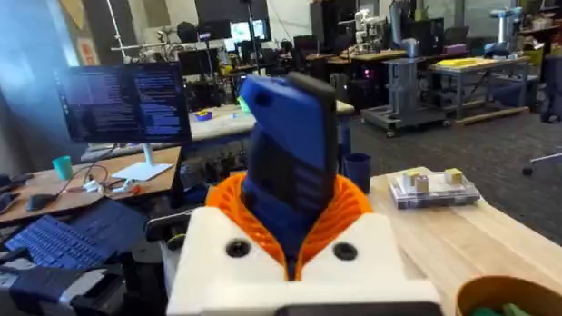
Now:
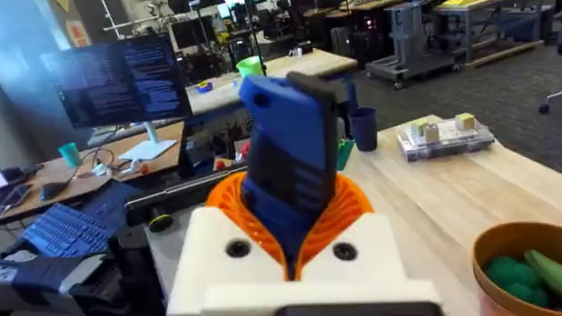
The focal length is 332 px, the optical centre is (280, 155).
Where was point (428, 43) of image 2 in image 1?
[422, 97]
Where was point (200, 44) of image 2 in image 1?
[203, 73]
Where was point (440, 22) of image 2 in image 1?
[433, 79]
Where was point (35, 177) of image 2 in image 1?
[23, 187]
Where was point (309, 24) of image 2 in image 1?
[310, 66]
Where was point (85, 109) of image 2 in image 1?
[86, 125]
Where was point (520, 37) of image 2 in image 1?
[507, 102]
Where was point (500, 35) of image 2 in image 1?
[489, 98]
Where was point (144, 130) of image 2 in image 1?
[141, 151]
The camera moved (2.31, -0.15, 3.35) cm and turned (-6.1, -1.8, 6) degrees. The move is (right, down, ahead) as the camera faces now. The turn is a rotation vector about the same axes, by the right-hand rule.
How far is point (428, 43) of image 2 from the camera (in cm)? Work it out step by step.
Same point in image 1: (422, 97)
Lens distortion: small
Without the rotation = (422, 97) rotated by (6.1, 1.8, -6) degrees = (430, 43)
Parallax in x = 430 - 428 = 2 px, too small to triangulate
Depth ≈ 458.2 cm
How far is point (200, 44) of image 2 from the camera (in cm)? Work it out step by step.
Same point in image 1: (203, 73)
Lens distortion: small
Without the rotation = (203, 73) rotated by (6.1, 1.8, -6) degrees = (201, 43)
Parallax in x = 201 - 200 = 1 px, too small to triangulate
Depth ≈ 460.8 cm
